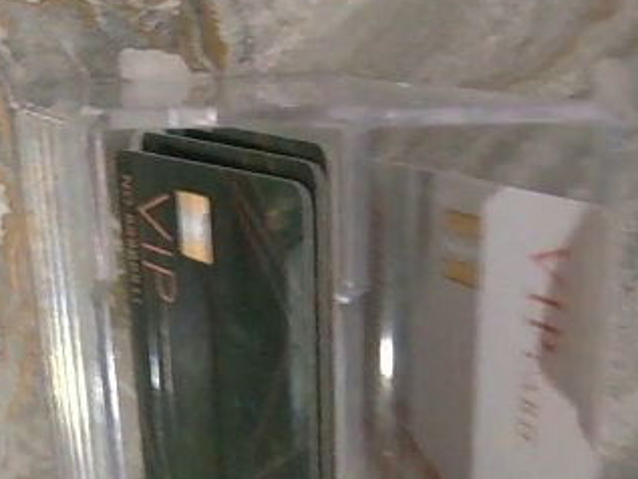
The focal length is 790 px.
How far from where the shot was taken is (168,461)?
5.90 inches

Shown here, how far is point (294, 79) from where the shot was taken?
0.153m

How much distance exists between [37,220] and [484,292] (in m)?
0.086

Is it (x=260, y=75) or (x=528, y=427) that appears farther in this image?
(x=260, y=75)

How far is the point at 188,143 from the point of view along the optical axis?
5.04 inches

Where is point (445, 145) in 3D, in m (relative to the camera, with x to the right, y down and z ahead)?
(0.026, -0.019, 0.162)

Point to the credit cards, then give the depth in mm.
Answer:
(230, 385), 126 mm

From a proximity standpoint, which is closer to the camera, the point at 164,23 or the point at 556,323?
the point at 556,323

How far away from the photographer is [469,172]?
164 millimetres

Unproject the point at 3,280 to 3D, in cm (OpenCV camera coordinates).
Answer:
(-6.2, 0.8, 15.1)

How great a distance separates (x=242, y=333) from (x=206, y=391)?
0.059 ft

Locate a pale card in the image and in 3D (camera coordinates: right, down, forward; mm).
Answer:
(512, 363), at (28, 18, 114)

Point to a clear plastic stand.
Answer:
[482,149]

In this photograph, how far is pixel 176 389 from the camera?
0.463 feet

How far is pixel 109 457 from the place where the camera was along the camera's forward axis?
164mm

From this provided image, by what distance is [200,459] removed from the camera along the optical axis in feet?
0.455

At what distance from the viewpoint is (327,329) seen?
0.350ft

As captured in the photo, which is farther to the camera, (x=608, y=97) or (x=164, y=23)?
(x=608, y=97)

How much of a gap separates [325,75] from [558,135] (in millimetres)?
51
